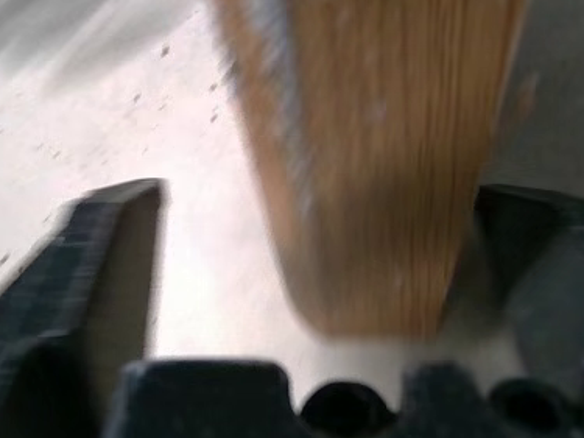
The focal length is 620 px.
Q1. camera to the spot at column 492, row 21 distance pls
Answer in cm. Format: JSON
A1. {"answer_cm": 6.2}

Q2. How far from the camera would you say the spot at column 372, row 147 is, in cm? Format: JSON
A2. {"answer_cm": 7.2}

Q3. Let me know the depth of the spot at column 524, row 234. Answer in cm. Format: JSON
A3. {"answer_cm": 9.4}

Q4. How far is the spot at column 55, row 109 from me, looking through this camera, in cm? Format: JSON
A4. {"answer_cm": 21.3}

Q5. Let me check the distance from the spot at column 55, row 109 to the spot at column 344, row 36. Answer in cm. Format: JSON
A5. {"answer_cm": 17.4}

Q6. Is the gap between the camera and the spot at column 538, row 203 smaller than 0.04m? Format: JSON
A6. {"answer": false}

